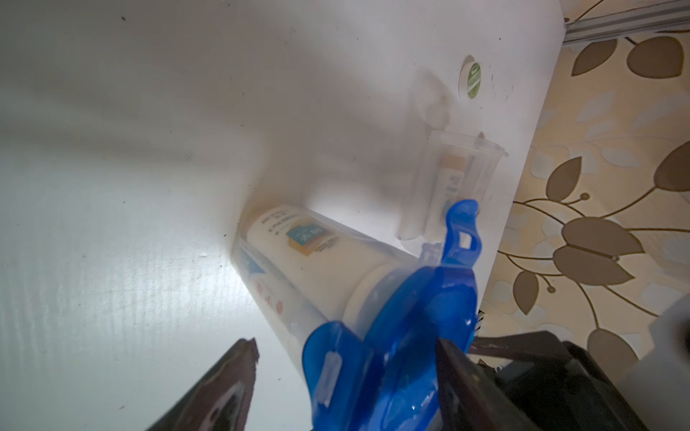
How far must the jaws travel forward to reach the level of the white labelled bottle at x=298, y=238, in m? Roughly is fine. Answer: About 0.06 metres along the axis.
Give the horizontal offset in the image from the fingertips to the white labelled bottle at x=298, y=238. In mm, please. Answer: Looks like 27 millimetres to the left.
